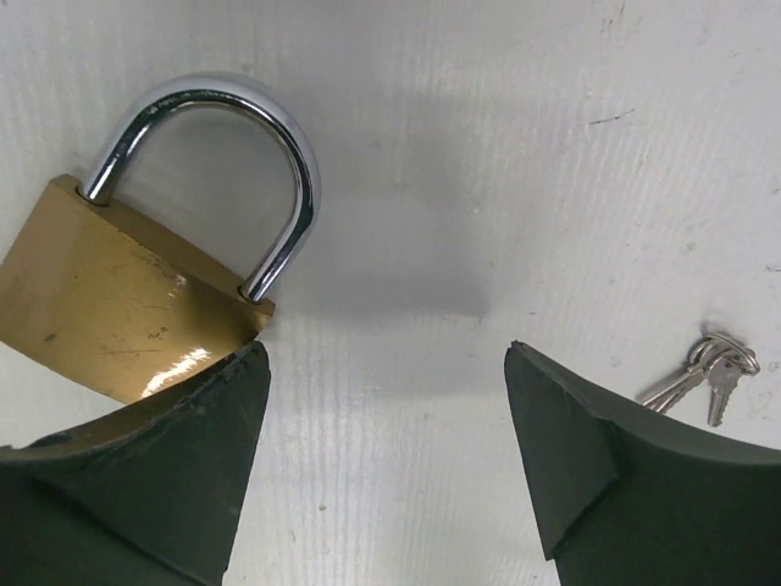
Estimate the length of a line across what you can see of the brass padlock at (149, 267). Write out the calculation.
Real size ≈ 9.7 cm
Edges: (81, 382), (257, 85)
Size in pixels = √((257 − 81)² + (382 − 85)²) = 345 px
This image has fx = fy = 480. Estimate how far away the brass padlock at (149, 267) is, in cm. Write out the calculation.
Depth = focal length × real size / size in pixels = 480 × 9.7 / 345 = 13.5 cm
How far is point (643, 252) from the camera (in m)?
0.161
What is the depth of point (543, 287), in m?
0.163
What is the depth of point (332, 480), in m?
0.192
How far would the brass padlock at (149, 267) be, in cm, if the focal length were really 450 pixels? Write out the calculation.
Depth = focal length × real size / size in pixels = 450 × 9.7 / 345 = 12.7 cm
